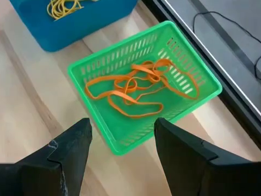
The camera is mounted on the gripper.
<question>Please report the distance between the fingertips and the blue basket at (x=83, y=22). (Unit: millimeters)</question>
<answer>Around 179 mm to the blue basket at (x=83, y=22).</answer>
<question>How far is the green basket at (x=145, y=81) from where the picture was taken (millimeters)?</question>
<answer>Roughly 255 mm from the viewpoint.</answer>
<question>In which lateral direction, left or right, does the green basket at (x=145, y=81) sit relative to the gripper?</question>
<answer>My answer: right.</answer>
